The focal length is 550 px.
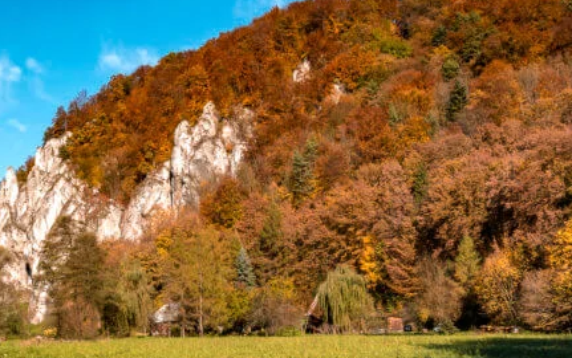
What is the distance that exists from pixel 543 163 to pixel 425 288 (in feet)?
41.9

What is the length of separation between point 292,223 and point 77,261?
26405 mm

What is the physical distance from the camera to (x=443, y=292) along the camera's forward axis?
4230cm

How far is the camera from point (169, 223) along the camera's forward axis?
7718cm

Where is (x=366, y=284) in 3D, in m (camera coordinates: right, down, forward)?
(7.09, 9.61, 51.11)

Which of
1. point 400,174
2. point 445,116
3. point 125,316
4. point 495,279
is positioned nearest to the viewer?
point 495,279

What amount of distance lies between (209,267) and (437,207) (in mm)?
19884

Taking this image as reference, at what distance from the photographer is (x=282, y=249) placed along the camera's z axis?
60.4m

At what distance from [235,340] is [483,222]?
73.9 ft

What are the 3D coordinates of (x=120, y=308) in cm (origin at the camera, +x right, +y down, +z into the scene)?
(-1462, 1142, 4637)

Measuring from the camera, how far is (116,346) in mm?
29977

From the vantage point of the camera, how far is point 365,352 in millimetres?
23682

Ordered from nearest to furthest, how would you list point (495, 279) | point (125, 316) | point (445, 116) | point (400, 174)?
1. point (495, 279)
2. point (125, 316)
3. point (400, 174)
4. point (445, 116)

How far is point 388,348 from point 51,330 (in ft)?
127

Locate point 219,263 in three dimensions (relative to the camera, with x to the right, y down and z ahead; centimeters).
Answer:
(-621, 780, 5004)

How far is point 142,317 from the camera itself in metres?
48.3

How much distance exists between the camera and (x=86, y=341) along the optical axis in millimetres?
37322

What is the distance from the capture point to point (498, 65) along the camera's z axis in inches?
3216

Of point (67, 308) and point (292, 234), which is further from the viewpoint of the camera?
point (292, 234)

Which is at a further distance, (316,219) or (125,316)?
(316,219)

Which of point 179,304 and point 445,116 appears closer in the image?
point 179,304

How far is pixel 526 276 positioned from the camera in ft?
122

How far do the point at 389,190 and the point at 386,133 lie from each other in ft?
59.1
